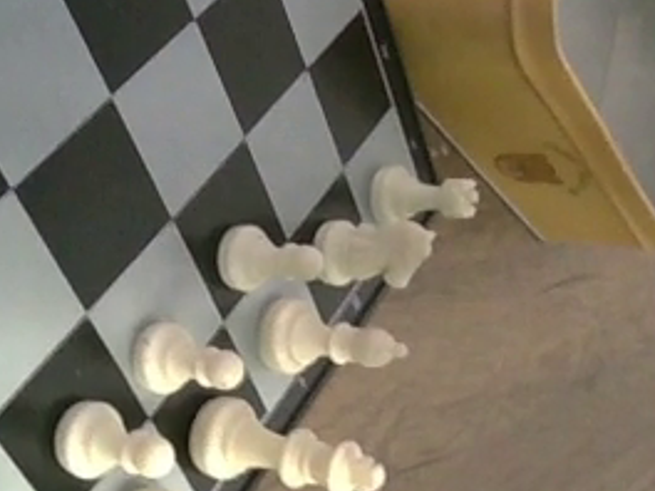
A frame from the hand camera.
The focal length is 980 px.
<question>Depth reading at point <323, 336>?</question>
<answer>It's about 9.5 inches away.</answer>
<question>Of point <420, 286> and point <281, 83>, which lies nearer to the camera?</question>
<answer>Point <281, 83> is closest.</answer>
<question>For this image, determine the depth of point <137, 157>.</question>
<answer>It's roughly 8.1 inches from the lens.</answer>
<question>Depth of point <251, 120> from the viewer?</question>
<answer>Somewhere near 9.4 inches.</answer>
